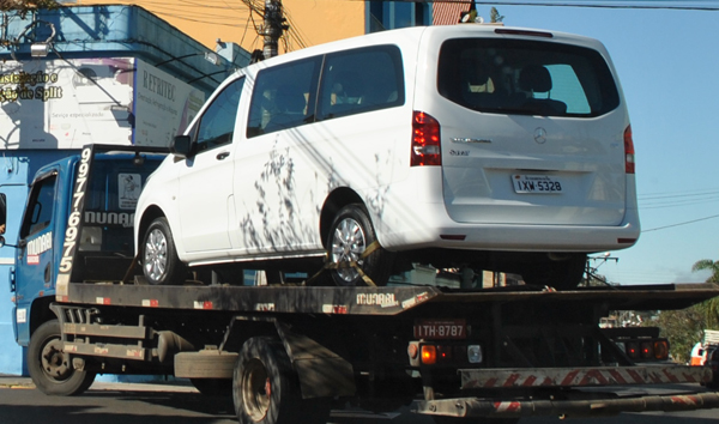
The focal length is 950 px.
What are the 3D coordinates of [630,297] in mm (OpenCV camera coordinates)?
(1776, 561, 6234)

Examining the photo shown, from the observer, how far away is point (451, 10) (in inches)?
1471

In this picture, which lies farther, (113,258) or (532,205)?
(113,258)

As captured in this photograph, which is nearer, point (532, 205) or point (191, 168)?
point (532, 205)

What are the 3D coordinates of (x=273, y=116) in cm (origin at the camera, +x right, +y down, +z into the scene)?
(-67, -74, 745)

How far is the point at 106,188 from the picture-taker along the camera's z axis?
10531mm

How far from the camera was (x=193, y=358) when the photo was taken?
7758 millimetres

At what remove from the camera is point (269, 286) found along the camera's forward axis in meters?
6.77

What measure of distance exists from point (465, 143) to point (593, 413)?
72.6 inches

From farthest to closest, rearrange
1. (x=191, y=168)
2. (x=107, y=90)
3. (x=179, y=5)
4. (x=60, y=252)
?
(x=179, y=5) > (x=107, y=90) > (x=60, y=252) > (x=191, y=168)

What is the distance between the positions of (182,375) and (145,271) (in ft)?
4.93

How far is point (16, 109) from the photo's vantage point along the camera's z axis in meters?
17.3

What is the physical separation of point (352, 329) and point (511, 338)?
120 cm

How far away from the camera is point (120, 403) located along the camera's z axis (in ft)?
35.2

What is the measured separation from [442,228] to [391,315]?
63 cm

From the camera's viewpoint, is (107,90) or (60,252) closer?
(60,252)

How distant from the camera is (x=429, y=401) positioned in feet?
19.0

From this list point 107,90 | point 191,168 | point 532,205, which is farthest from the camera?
point 107,90

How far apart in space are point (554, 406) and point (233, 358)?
277 cm

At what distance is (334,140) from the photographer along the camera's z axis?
22.0 ft

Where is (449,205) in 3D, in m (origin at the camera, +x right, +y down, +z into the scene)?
(0.56, -0.04, 5.92)

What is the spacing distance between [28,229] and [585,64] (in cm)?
712

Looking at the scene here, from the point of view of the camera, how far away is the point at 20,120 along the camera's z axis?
17281 mm
